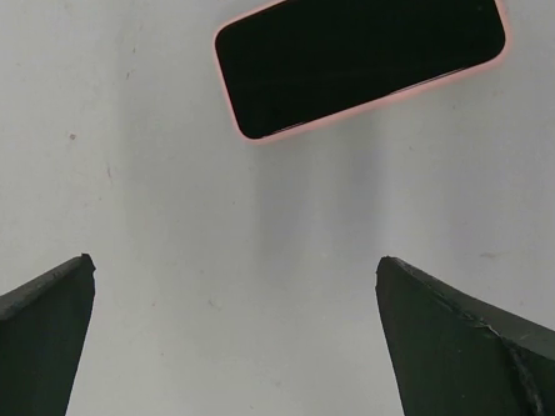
* **estimated depth of the spot at column 31, row 266 (centimeters):** 33.5
* **range to the pink case at column 360, row 34 (centimeters):** 27.0
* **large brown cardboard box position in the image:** Not in frame
